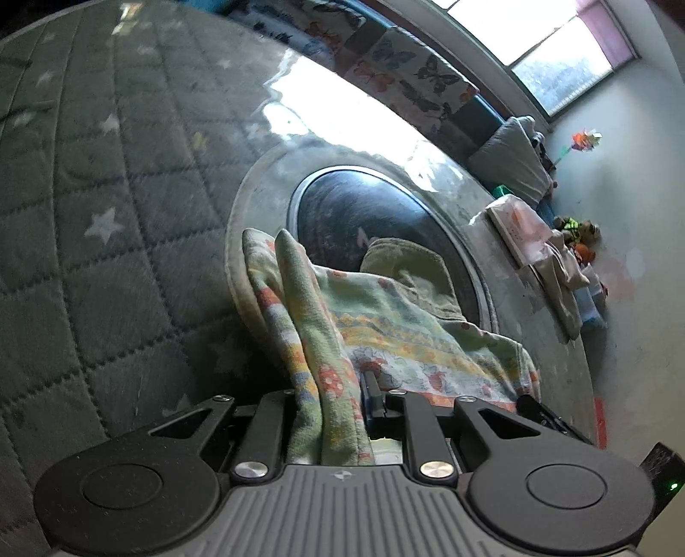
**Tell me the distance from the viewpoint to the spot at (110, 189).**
I'd say 0.155 metres.

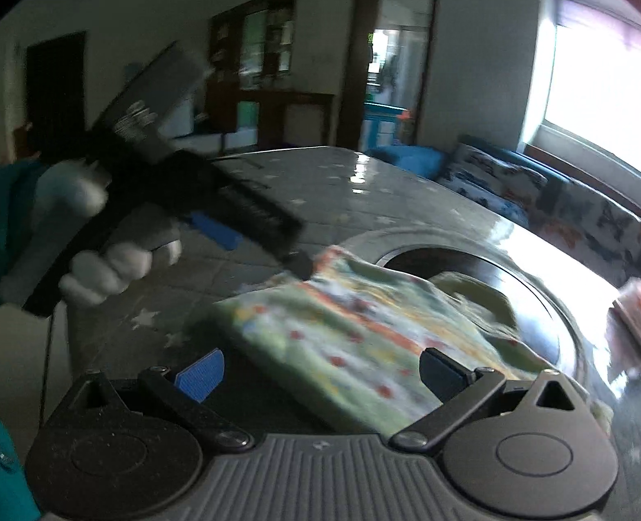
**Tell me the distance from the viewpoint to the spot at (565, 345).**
I'd say 0.245 metres.

